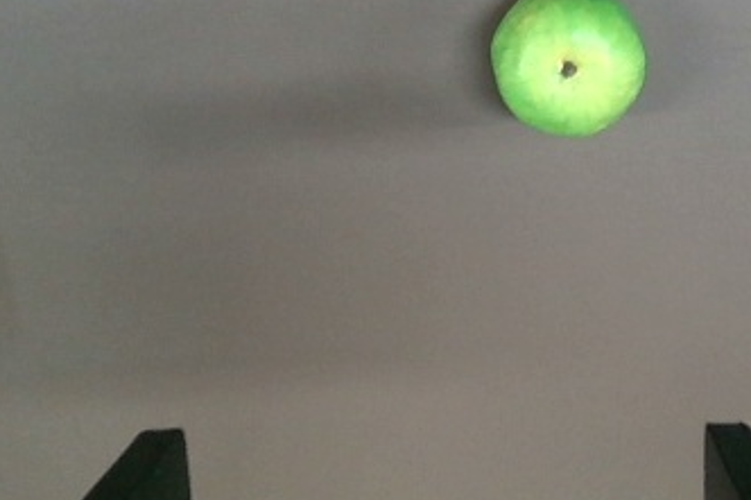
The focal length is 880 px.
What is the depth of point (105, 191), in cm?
51.4
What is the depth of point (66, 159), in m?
0.507
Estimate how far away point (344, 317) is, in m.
0.545
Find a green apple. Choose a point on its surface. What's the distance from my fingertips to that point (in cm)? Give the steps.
Where the fingertips would meet: pixel (447, 442), depth ≈ 16.4 cm
Green apple: pixel (568, 53), depth ≈ 42.3 cm
Forward = object depth − fingertip depth = 42.3 − 16.4 = 25.9 cm
Right of the fingertips ≈ 4.1 cm
Down from the fingertips ≈ -9.4 cm
Straight-line distance = √(forward² + right² + down²) = √(25.9² + 4.1² + (-9.4)²) = 27.9 cm
